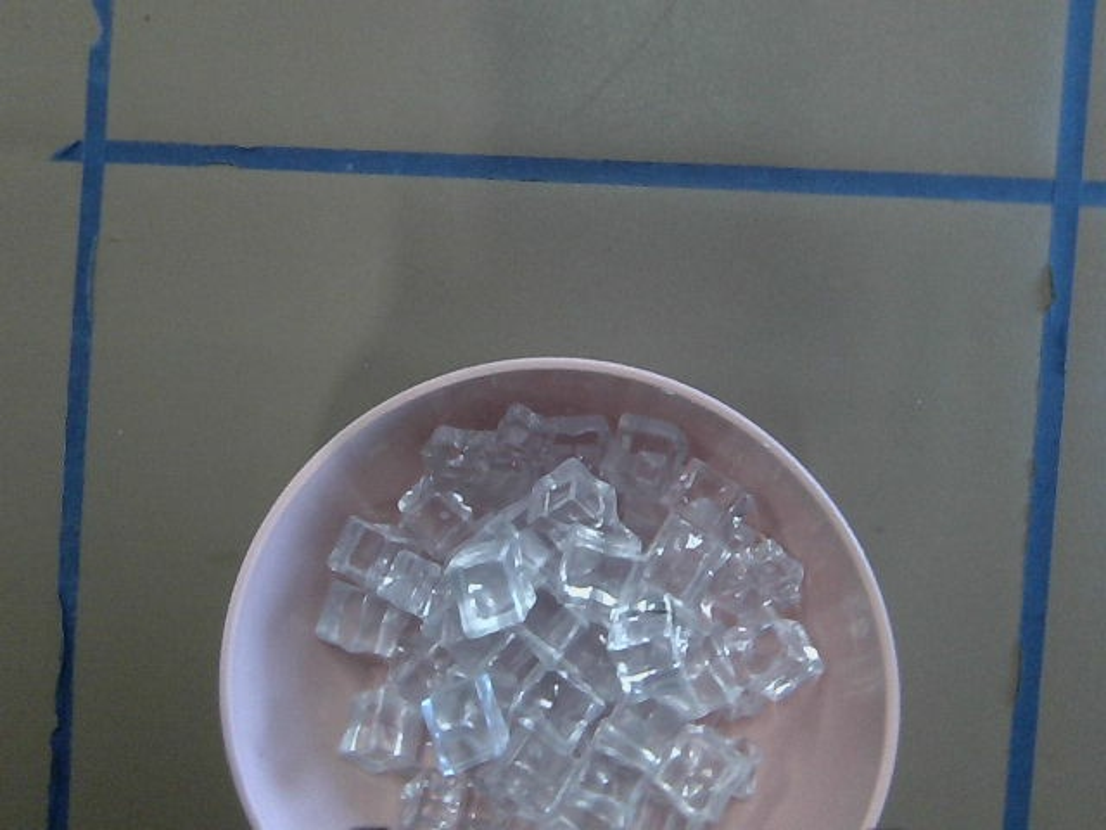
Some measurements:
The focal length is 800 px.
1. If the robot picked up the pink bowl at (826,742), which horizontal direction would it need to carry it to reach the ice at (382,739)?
left
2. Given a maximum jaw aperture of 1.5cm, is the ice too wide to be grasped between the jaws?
yes
